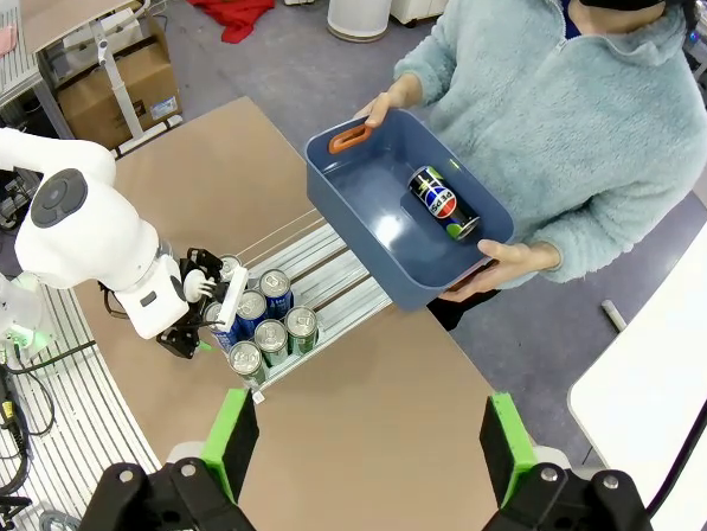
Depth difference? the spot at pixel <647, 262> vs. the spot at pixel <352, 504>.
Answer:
55.0 inches.
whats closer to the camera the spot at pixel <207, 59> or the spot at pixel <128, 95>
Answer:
The spot at pixel <128, 95>.
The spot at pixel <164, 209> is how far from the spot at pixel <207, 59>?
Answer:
74.2 inches.
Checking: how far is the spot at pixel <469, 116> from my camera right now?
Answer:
26.4 inches.
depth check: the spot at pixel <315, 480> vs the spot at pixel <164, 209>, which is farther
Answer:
The spot at pixel <164, 209>.
